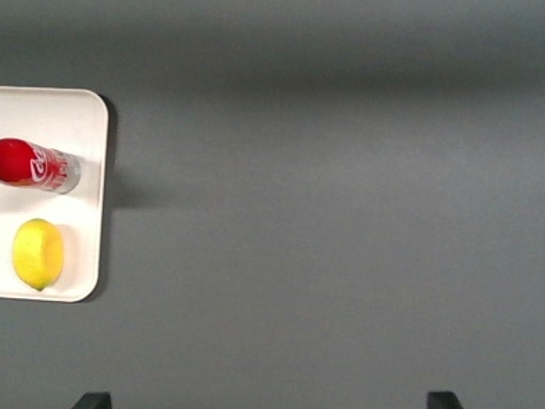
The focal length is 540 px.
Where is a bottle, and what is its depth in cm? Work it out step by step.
Position in the image: (18, 162)
Endpoints: (9, 185), (20, 140)
Size in the image = sqrt((20 - 9)**2 + (185 - 140)**2) = 46 px
Actual size ~ 4.8 cm
Depth = focal length * actual size / size in the image = 540 * 4.8 / 46 = 56.3 cm
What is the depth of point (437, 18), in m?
0.67
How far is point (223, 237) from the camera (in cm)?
66.8
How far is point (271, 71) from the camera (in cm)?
67.6
